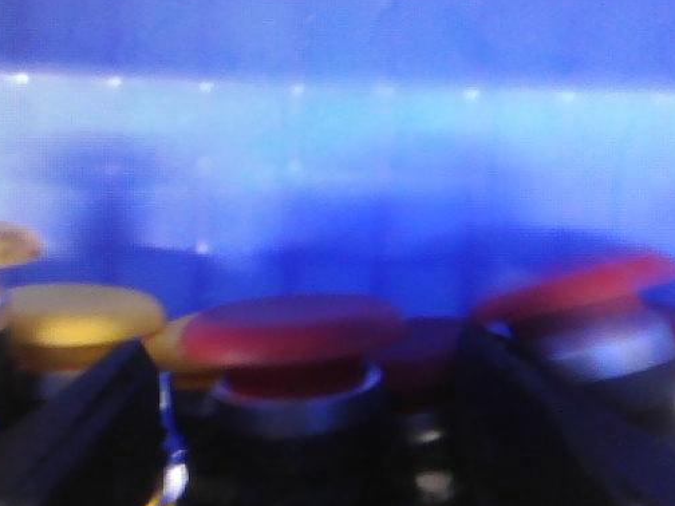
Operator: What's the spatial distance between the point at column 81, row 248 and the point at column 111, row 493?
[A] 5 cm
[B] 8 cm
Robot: [B] 8 cm
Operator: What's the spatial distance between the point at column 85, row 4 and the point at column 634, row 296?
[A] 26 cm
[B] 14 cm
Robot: [B] 14 cm
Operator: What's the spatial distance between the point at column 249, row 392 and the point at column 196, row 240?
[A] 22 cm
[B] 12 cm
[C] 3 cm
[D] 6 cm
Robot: [D] 6 cm
